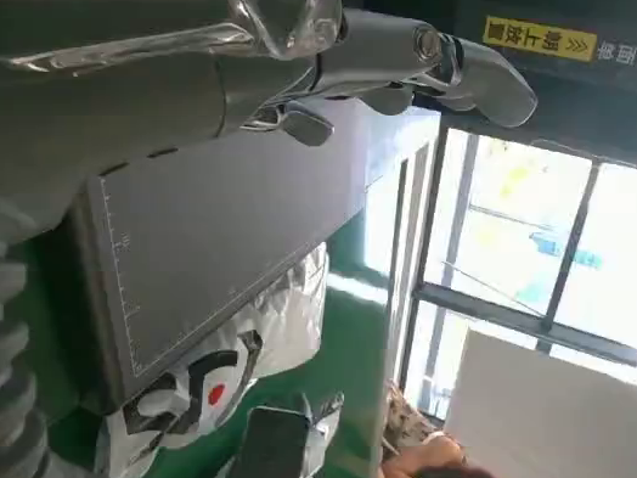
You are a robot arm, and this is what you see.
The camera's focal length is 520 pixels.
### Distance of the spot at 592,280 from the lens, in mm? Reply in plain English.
The z-distance from the camera to the spot at 592,280 is 3118mm.

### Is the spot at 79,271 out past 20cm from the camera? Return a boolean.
true

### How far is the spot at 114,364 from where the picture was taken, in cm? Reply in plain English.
The spot at 114,364 is at a depth of 34.2cm.

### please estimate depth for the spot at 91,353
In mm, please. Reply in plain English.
The z-distance from the camera to the spot at 91,353 is 337mm.

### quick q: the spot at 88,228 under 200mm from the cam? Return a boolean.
false

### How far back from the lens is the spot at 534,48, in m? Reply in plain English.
Seen from the camera, the spot at 534,48 lies at a depth of 0.424m.

